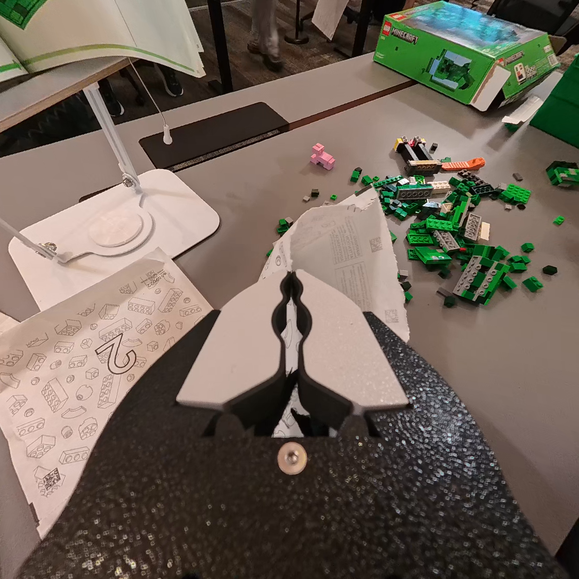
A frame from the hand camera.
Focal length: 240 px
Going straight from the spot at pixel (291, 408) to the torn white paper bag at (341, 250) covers 151 mm.
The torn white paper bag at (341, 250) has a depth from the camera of 159 mm.
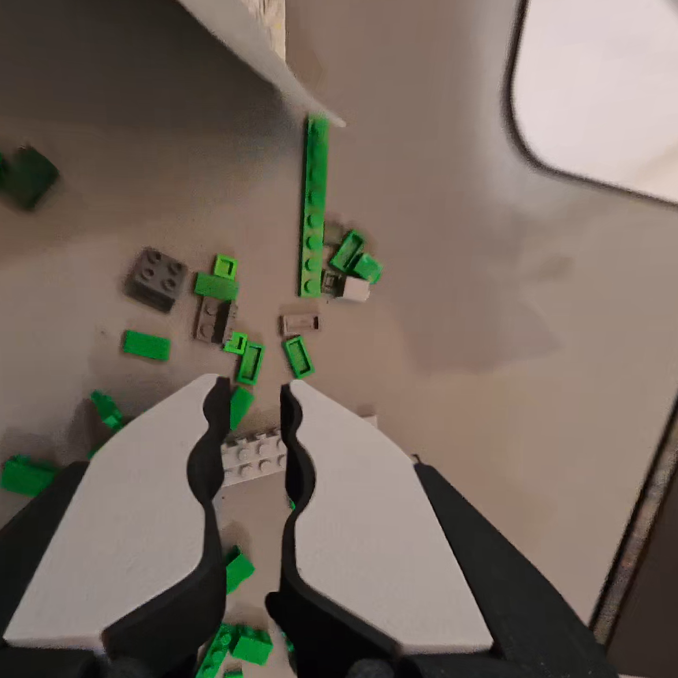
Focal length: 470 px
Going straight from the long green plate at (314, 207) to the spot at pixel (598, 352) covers 155 mm.
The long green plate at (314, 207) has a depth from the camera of 186 mm.
